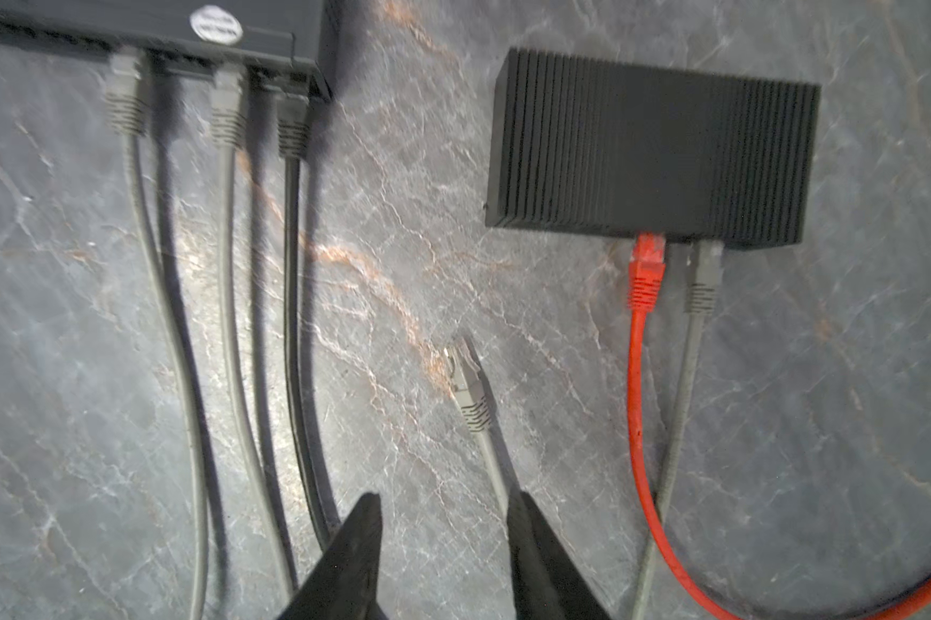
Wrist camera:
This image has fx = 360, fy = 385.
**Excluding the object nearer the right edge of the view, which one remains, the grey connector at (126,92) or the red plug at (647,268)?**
the grey connector

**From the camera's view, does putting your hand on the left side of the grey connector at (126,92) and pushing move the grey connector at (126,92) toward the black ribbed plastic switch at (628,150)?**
yes

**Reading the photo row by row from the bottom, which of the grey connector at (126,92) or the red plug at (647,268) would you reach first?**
the red plug

